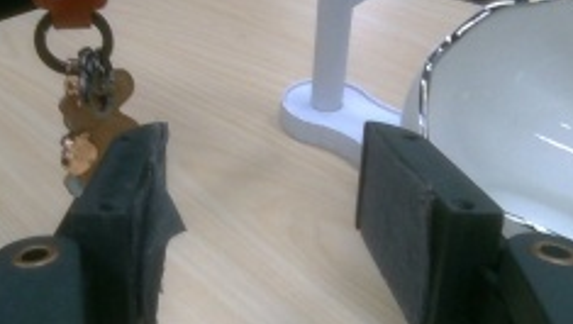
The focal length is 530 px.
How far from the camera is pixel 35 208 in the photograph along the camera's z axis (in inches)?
10.73

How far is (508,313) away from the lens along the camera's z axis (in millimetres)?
72

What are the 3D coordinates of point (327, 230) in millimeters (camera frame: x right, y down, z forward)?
(20, 34, 275)

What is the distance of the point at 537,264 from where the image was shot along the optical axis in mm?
69

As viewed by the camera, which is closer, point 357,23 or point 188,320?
point 188,320

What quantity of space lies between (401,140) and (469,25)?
0.17 m

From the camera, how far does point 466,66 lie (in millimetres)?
244

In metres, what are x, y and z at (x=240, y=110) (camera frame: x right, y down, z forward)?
(-0.032, -0.035, 0.357)

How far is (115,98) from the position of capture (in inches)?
7.64

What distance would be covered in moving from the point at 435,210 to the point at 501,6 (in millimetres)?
191

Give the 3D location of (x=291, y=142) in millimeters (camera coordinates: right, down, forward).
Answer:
(2, -12, 332)

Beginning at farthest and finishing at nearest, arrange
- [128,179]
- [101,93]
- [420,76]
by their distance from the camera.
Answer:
[420,76]
[101,93]
[128,179]

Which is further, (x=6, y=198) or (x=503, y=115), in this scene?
(x=6, y=198)

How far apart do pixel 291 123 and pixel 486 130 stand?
0.12 m

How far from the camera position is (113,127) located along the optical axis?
0.20m

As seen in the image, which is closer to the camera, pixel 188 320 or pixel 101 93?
pixel 101 93

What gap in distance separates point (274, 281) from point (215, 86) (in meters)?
0.18

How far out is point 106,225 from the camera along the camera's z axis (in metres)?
0.07

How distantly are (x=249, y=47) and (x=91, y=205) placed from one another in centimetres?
37.6

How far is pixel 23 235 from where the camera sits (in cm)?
25.8

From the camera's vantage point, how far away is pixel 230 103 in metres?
0.36

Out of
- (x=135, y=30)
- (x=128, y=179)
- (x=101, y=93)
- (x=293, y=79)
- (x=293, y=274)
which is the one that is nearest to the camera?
(x=128, y=179)

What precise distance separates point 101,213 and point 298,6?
46.9cm
